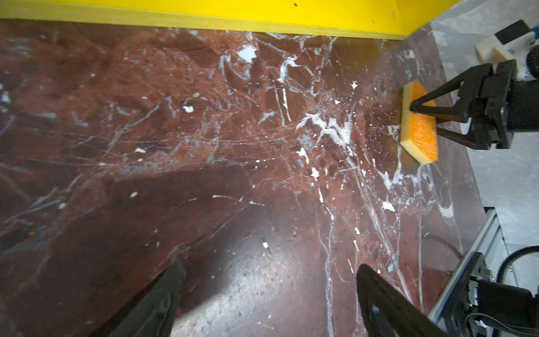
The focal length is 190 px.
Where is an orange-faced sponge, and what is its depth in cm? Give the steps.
Location: (420, 137)
Edge pixels: (414, 81), (419, 163)
Size in pixels = √((419 - 414)² + (163 - 81)²) = 82 px
Real size ≈ 13.1 cm
Depth = focal length × real size / size in pixels = 190 × 13.1 / 82 = 30.4 cm
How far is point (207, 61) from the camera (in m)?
0.152
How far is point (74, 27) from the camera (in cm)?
11.2
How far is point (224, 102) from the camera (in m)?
0.154
